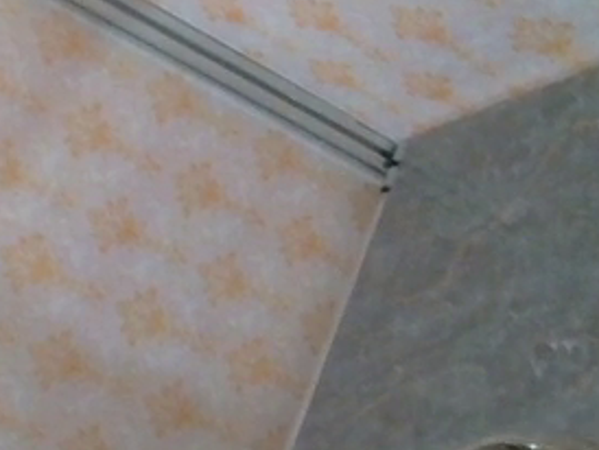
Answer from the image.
farthest of the point at (479, 363) and the point at (453, 112): the point at (453, 112)
range to the point at (418, 300): 0.715 metres
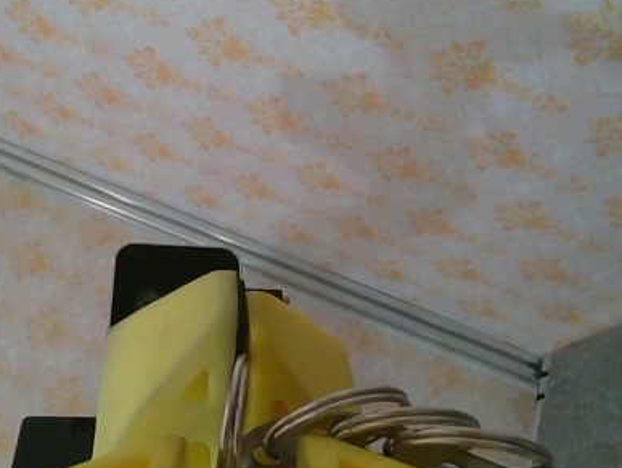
farthest of the point at (259, 37) and the point at (200, 333): the point at (259, 37)
range to the point at (544, 177): 0.538 metres
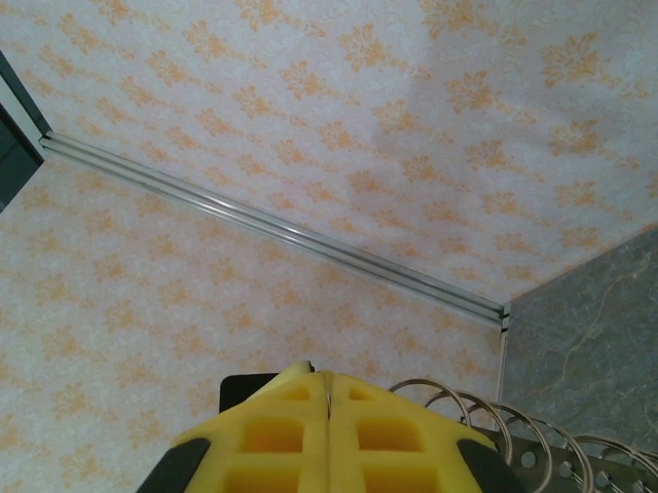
farthest of the point at (319, 434) and the point at (110, 179): the point at (110, 179)
range to the point at (119, 325): 0.677 metres
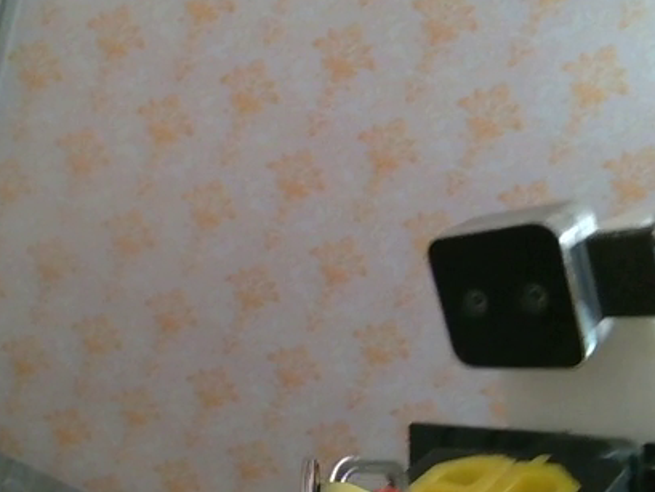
range to the point at (446, 0): 0.571 metres
